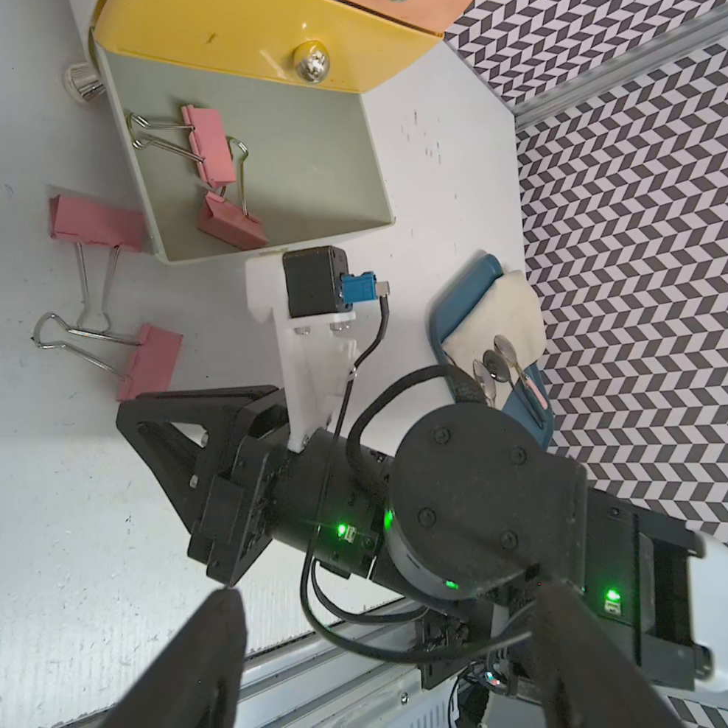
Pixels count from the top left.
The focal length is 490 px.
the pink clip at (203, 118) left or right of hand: left
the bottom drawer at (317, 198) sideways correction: left by 4 cm
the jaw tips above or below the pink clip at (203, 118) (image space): below
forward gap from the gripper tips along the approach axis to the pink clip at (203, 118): 33 cm
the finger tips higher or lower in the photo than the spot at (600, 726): higher
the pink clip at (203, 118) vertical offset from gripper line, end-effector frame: up by 5 cm
